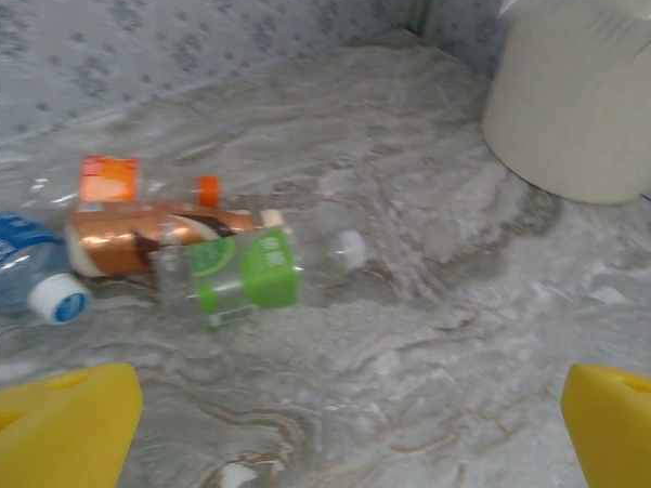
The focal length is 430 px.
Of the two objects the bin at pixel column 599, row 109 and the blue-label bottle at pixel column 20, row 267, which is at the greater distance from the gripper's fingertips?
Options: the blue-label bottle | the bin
the bin
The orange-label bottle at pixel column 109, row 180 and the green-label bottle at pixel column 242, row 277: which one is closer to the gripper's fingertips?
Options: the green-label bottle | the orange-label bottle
the green-label bottle
